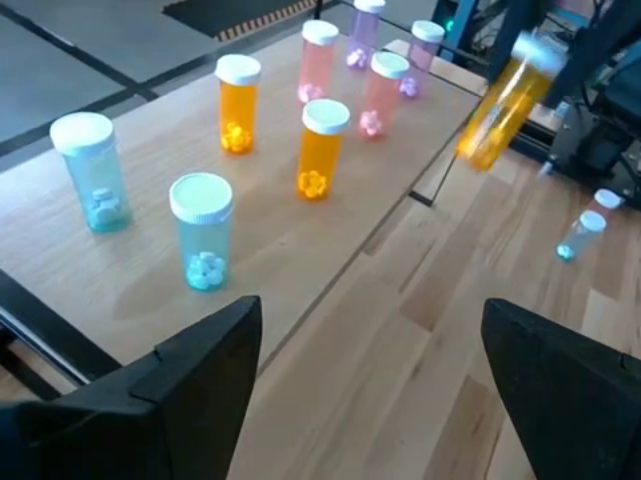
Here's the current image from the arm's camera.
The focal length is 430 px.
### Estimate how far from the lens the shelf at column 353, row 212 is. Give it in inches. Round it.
Estimated at 11 in.

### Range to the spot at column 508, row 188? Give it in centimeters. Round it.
Approximately 58 cm.

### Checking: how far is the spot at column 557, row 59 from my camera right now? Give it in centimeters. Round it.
Roughly 18 cm from the viewpoint.

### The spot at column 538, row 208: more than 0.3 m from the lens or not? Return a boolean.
true

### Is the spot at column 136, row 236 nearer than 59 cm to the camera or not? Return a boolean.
true

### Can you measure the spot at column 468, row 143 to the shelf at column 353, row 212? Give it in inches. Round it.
About 4 in.

